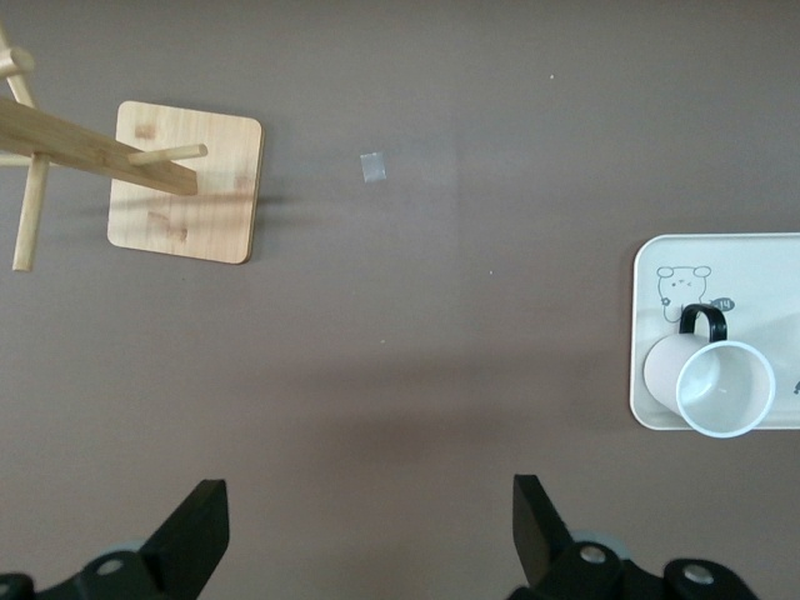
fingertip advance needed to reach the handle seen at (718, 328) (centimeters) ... 31
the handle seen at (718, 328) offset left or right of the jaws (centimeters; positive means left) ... -32
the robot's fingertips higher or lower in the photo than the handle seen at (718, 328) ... lower
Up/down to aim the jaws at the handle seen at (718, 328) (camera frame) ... up
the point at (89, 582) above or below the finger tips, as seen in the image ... below
